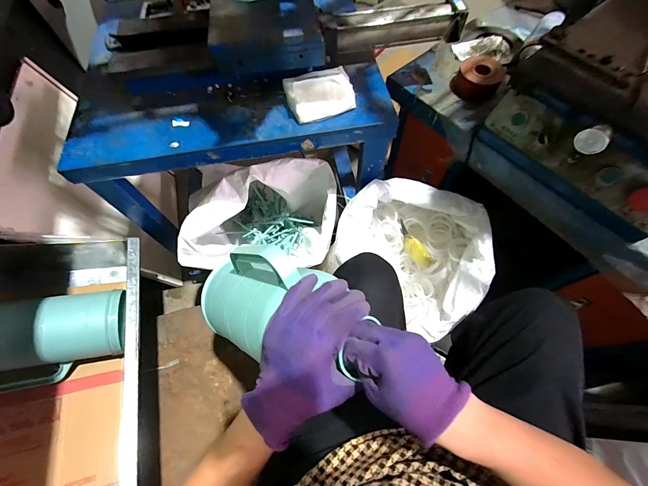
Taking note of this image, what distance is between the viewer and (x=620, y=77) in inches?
18.99

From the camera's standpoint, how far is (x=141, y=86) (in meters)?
0.570

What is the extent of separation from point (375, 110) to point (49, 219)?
836mm

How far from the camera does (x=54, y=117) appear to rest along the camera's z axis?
85.7 centimetres

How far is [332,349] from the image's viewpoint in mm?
291

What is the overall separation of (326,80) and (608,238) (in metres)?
0.603

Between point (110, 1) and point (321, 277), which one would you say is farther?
point (110, 1)

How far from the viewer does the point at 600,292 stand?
0.647 m

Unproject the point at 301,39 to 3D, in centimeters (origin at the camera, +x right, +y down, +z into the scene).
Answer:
(-3.9, -35.2, 51.1)

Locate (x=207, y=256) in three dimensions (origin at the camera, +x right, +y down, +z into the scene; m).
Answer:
(-0.302, 0.035, 0.763)

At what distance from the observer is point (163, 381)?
0.860 metres

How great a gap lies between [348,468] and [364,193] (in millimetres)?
519

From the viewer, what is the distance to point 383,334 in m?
0.296

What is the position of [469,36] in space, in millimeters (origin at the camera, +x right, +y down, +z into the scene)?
(389, -552, 790)

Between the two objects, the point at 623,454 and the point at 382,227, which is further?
the point at 382,227

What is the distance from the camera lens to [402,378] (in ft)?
0.855

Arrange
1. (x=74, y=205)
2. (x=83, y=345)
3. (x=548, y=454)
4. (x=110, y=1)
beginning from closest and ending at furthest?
(x=548, y=454) → (x=83, y=345) → (x=74, y=205) → (x=110, y=1)

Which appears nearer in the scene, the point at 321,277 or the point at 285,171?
the point at 321,277

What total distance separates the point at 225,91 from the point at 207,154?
0.478 ft

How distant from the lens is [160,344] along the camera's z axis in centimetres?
90.6

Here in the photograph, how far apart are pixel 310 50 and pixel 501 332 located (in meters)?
0.580

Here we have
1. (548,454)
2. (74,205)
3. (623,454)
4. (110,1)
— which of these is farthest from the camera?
(110,1)

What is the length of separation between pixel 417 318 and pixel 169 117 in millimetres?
641
